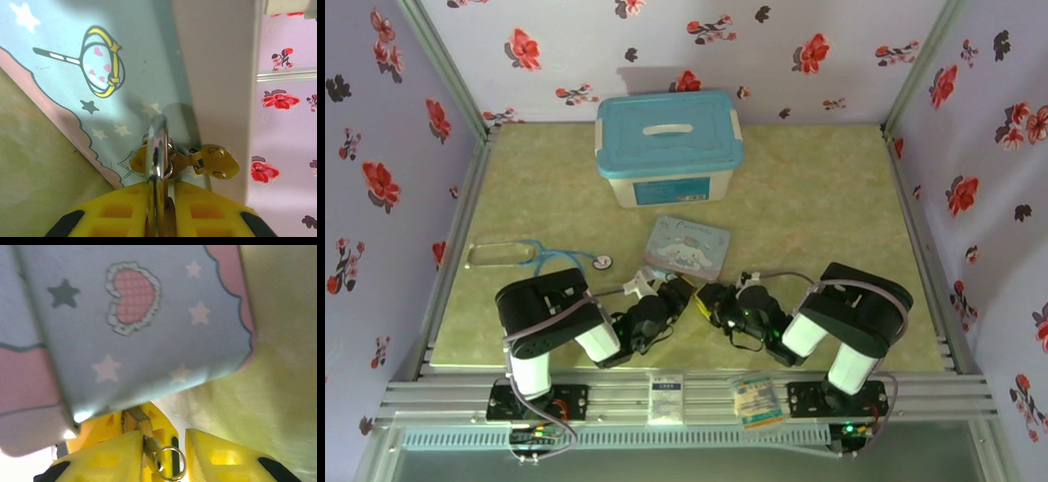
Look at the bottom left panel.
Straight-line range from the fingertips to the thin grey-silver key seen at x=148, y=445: 0.3 inches.
